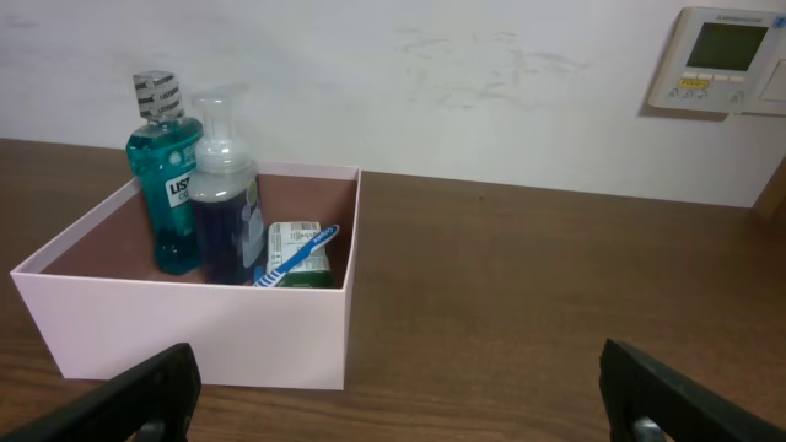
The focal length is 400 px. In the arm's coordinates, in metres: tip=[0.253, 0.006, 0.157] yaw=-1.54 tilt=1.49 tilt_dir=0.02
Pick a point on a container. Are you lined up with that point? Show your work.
Container: pixel (184, 325)
Going straight down, the gripper lands: below the picture
Offset right in the picture ≈ -0.119 m
Offset up in the picture ≈ 0.117 m
Picture right, in the arm's axes = (cos(yaw), sin(yaw)) = (cos(-1.54), sin(-1.54)) = (0.031, -1.000)
Picture up, in the arm's axes = (-sin(yaw), cos(yaw)) = (1.000, 0.031)
Move = offset right × picture right + offset up × picture up = -0.119 × (0.031, -1.000) + 0.117 × (1.000, 0.031) = (0.113, 0.123) m
Target = tip + move = (0.253, 0.006) + (0.113, 0.123) = (0.366, 0.129) m
Distance to move = √(0.113² + 0.123²) = 0.167 m
Lined up (within 0.02 m)? 0.167 ≥ 0.02, so no
